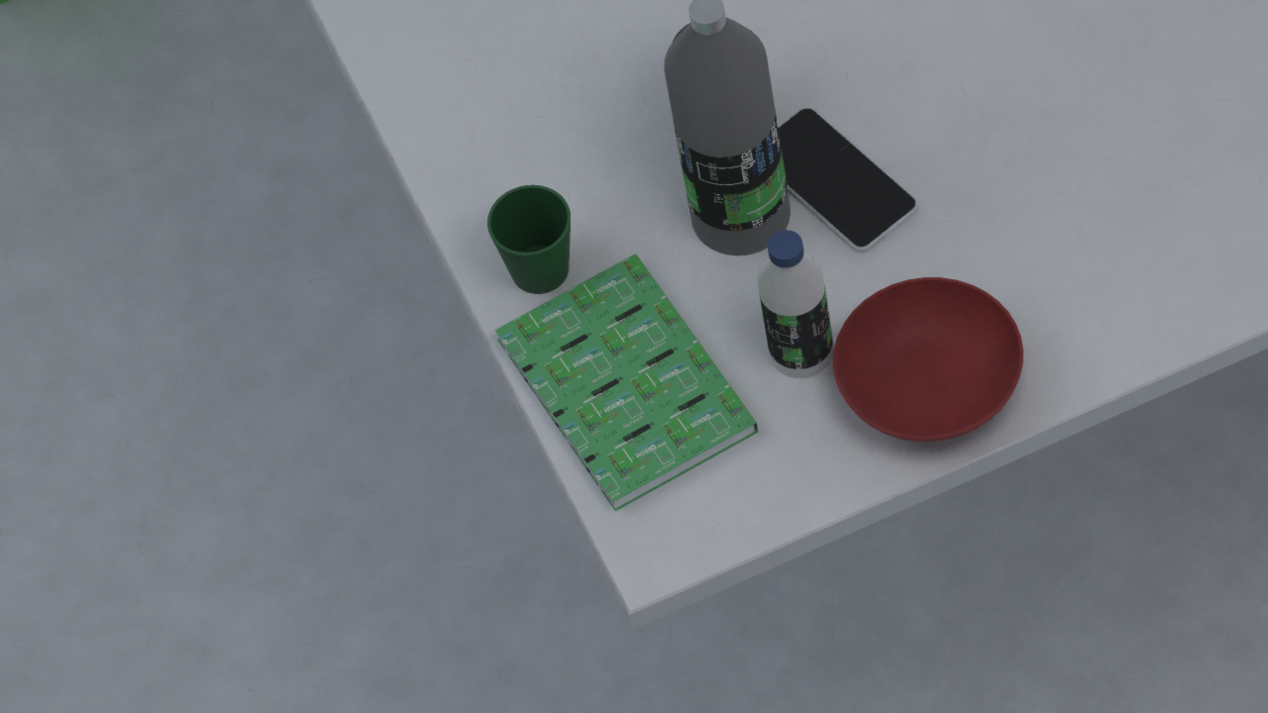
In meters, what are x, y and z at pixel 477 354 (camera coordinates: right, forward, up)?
(-0.156, 5.740, 0.002)

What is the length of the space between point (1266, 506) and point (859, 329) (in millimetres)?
752

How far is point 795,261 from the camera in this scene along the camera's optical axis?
4831 mm

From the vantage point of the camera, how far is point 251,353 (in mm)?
5770

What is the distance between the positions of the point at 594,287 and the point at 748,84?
0.276 metres

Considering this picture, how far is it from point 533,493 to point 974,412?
83.7 centimetres

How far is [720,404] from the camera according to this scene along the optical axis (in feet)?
16.185

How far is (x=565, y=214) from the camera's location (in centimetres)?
499.2

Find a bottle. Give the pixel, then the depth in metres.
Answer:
[726, 132], 4.870 metres

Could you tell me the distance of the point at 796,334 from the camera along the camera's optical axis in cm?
489.8

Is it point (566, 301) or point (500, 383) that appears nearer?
point (566, 301)

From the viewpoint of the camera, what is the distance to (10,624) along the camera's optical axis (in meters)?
5.632

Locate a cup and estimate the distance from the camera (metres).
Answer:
(532, 237), 5.047 metres

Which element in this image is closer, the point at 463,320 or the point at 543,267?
the point at 543,267

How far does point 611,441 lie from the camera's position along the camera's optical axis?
492.5 cm

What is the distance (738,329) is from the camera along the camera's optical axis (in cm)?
499.2

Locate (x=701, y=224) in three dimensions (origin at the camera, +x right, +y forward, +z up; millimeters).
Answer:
(59, 5014, 116)

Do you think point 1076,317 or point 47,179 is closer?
point 1076,317

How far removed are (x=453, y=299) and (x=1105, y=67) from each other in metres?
0.930
